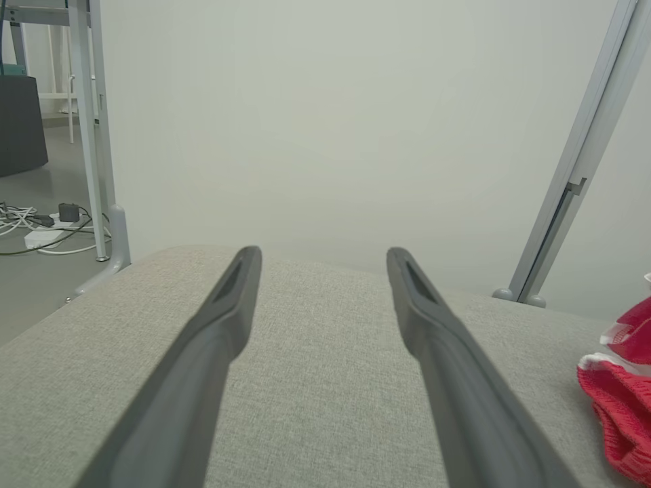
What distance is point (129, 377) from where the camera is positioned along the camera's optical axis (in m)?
0.26

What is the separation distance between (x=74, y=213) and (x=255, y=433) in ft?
4.58

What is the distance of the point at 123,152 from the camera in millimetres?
816

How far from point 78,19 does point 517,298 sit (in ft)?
3.96

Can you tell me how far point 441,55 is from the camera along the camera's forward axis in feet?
1.91

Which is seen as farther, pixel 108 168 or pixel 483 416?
pixel 108 168

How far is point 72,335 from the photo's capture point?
0.30 metres

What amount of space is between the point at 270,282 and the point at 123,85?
0.66 meters

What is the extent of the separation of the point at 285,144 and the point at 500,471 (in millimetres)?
719

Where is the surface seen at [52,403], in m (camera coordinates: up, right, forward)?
(-0.112, -0.191, 0.232)

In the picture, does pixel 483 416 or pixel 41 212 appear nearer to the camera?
pixel 483 416

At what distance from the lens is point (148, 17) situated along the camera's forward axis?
2.201ft

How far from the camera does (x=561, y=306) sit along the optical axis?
2.351ft

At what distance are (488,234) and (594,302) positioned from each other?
282 millimetres

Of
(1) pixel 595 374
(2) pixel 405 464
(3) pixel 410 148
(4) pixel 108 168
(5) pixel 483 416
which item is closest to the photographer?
(5) pixel 483 416

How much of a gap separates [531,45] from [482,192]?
0.27 m

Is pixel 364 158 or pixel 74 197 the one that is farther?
pixel 74 197

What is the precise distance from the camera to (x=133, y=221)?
2.938ft

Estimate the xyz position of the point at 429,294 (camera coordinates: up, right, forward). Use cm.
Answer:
(-1.3, 2.7, 8.5)

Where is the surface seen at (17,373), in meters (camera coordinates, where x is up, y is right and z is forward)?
(-0.101, -0.240, 0.257)

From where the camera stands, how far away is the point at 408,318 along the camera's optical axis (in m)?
0.08

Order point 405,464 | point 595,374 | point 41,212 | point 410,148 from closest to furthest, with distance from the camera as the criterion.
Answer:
point 405,464 → point 595,374 → point 410,148 → point 41,212

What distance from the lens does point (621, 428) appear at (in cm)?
21.4
